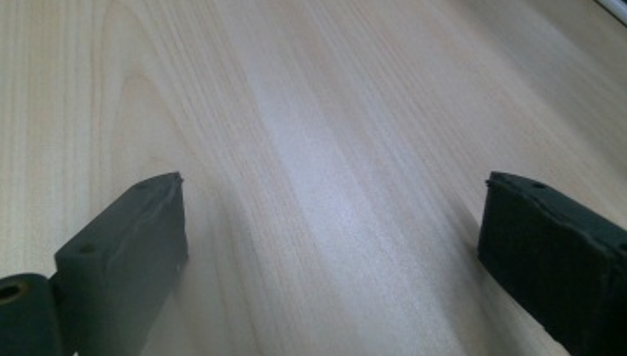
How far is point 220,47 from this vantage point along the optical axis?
0.182m

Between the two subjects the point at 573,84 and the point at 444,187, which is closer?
the point at 444,187

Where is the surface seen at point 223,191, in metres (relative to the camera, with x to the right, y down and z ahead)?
(-0.035, 0.005, 0.147)

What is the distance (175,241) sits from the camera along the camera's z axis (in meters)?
0.094

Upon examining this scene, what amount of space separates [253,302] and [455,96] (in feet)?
0.416

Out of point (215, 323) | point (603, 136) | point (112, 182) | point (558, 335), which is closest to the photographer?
point (558, 335)

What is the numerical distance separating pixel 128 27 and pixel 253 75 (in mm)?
72

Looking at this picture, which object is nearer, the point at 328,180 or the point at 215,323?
the point at 215,323

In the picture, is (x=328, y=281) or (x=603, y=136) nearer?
(x=328, y=281)

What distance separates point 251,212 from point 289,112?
0.162ft

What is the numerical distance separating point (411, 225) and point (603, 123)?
0.108 meters

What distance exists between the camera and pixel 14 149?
14.9 cm

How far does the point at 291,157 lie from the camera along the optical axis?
0.512ft

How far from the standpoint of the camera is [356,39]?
19.1 cm

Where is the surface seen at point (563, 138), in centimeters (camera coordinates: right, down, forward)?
(11.0, -1.7, 17.0)

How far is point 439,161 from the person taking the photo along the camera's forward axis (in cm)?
16.0

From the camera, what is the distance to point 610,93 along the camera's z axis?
184 mm

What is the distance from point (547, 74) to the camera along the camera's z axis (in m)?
0.187

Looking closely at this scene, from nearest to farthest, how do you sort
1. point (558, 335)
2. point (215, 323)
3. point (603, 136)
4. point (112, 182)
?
1. point (558, 335)
2. point (215, 323)
3. point (112, 182)
4. point (603, 136)

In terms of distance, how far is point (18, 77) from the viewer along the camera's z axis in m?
0.166

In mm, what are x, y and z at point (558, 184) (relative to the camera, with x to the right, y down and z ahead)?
(101, 2, 159)

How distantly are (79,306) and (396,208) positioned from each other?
11.2 cm

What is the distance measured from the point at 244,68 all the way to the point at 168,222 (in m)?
0.108
